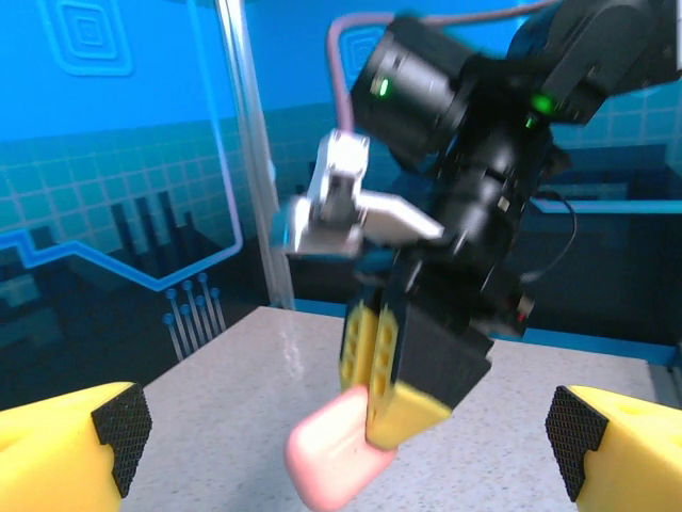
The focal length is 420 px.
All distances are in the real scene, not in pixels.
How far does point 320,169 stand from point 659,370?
0.634 meters

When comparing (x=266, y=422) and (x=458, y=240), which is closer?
(x=458, y=240)

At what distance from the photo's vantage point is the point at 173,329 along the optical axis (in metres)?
0.722

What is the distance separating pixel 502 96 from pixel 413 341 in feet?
0.488

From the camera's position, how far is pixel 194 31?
2.381 feet

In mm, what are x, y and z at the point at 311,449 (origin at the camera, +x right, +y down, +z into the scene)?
(-13, 88, 187)

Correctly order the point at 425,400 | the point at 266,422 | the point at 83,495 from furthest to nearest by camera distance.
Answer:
the point at 266,422, the point at 425,400, the point at 83,495

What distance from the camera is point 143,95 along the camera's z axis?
0.654 metres

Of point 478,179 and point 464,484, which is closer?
point 478,179

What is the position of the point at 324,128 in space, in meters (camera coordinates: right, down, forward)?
(-0.031, -0.238, 0.779)

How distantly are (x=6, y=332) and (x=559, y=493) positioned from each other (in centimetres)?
65.4

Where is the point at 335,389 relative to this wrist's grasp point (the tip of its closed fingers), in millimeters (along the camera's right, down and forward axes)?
(-10, 163, 515)

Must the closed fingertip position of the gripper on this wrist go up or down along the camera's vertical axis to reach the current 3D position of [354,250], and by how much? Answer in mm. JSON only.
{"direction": "up", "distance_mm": 37}

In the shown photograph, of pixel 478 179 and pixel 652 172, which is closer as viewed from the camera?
pixel 478 179

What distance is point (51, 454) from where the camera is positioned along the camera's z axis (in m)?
0.066

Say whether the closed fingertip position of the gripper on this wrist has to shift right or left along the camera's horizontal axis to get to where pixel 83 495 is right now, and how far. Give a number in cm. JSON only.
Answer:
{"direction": "left", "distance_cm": 4.7}

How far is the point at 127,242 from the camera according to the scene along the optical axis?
642 mm

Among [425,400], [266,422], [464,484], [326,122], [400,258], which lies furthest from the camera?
[326,122]

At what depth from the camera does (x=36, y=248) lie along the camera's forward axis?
53.4cm

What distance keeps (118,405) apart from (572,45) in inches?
9.34

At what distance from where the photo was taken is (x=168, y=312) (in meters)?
0.712

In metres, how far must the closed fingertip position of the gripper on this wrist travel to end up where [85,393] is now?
0.055

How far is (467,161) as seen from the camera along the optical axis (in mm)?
237

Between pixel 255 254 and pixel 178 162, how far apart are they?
0.850 feet

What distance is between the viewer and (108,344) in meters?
0.620

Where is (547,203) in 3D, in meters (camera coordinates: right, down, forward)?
(0.319, -0.080, 0.637)

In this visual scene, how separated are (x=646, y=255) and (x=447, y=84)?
0.538m
